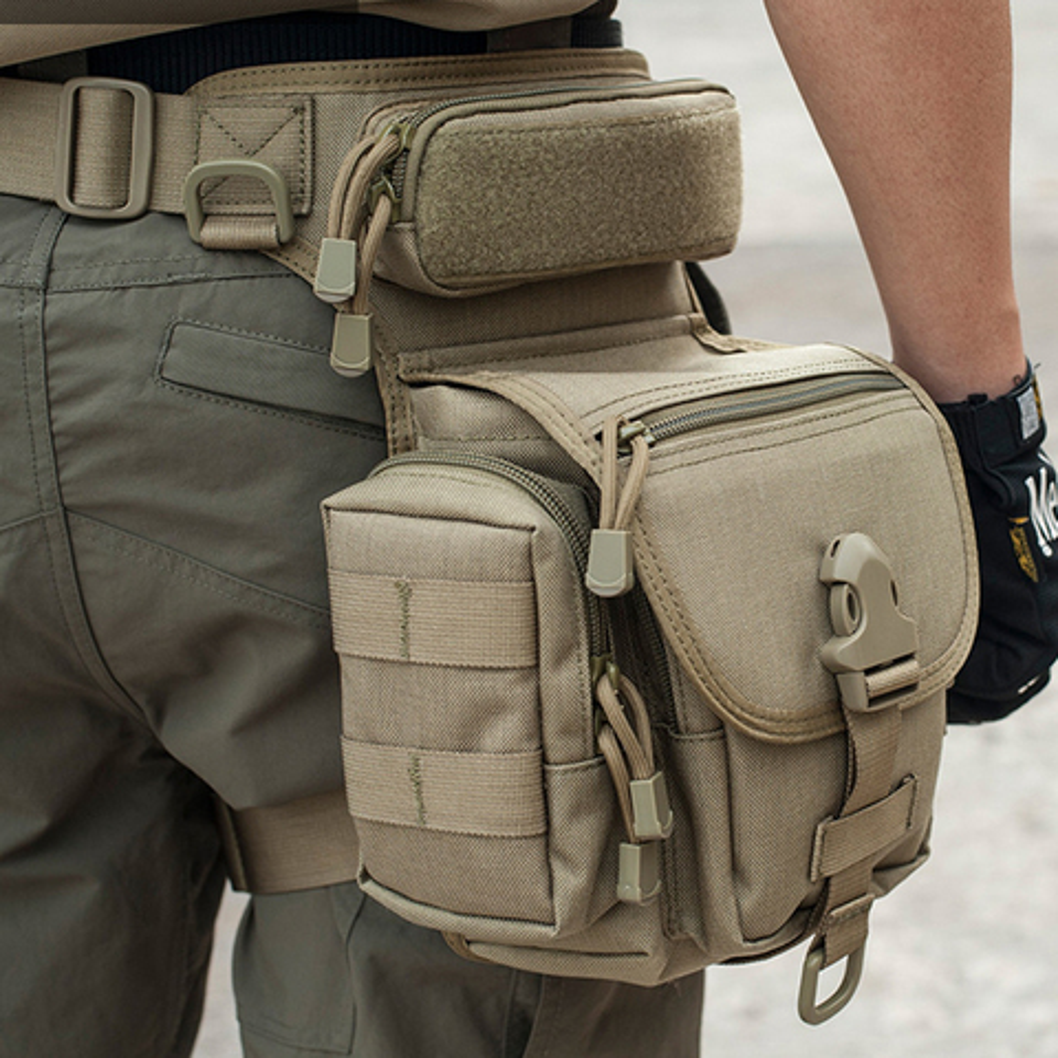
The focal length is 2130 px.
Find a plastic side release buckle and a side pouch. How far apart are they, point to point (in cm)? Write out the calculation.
Plastic side release buckle: at (867, 624), depth ~ 68.4 cm
Side pouch: at (470, 697), depth ~ 66.5 cm
Gap in the image plane ~ 12.9 cm
Depth gap = 68.4 - 66.5 = 1.9 cm
Straight-line distance = sqrt(gap in the image plane**2 + depth gap**2) = sqrt(12.9**2 + 1.9**2) = 13.0 cm
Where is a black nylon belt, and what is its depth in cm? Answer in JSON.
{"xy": [307, 47], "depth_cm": 69.6}
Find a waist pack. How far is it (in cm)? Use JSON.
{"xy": [620, 554], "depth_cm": 64.8}
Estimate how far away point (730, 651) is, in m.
0.669
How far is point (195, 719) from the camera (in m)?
0.727
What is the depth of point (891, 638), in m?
0.691
